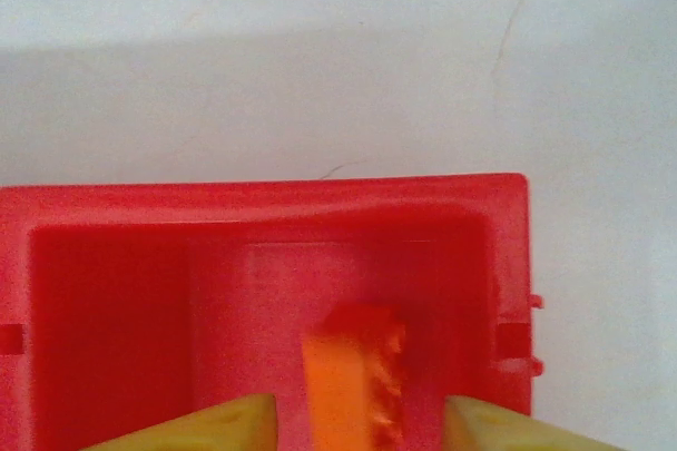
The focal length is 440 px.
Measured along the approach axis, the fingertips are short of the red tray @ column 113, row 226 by 20 millimetres.
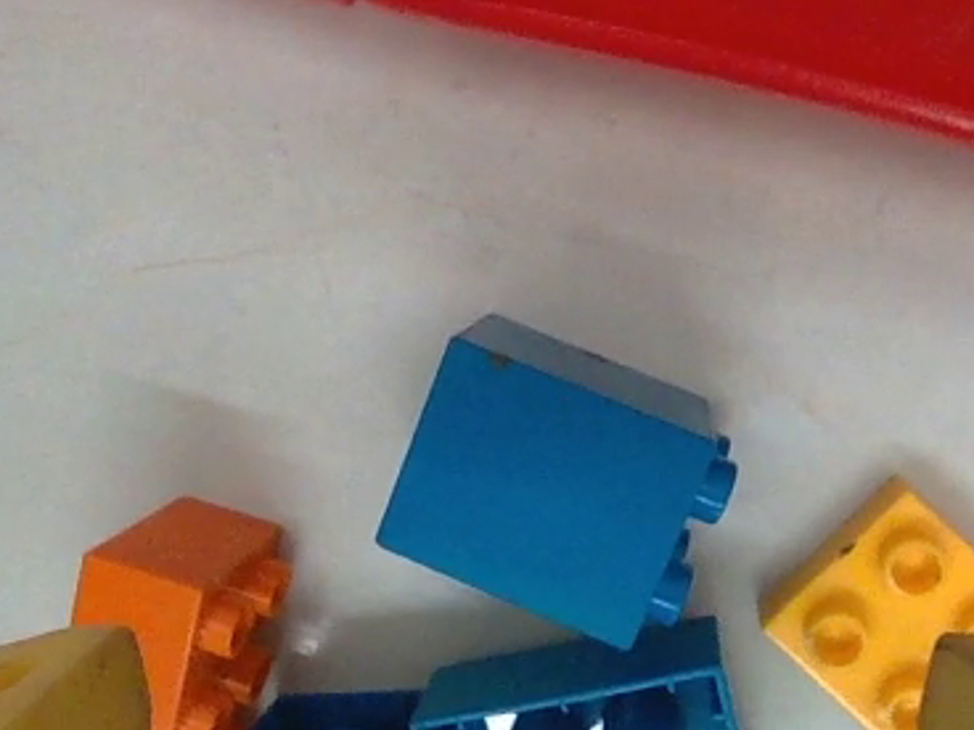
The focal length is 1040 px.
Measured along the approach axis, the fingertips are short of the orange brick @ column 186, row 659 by 43 millimetres.
